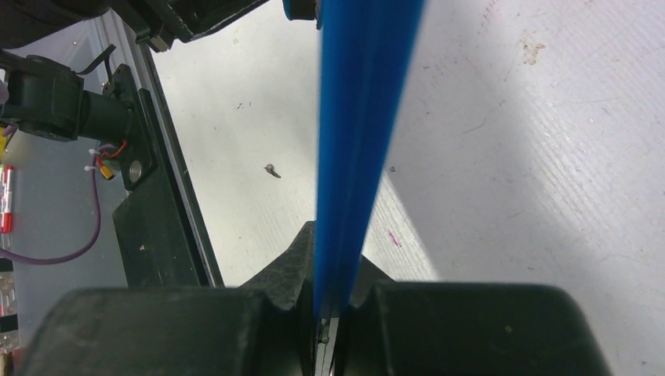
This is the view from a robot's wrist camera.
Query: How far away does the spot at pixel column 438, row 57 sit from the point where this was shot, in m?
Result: around 0.271 meters
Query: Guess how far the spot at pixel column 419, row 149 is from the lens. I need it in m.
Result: around 0.271 meters
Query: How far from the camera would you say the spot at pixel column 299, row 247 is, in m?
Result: around 0.111 meters
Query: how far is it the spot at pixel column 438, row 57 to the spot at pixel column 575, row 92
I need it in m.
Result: around 0.099 meters
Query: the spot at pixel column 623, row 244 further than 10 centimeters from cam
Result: yes
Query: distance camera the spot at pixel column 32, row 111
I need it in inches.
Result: around 14.7 inches
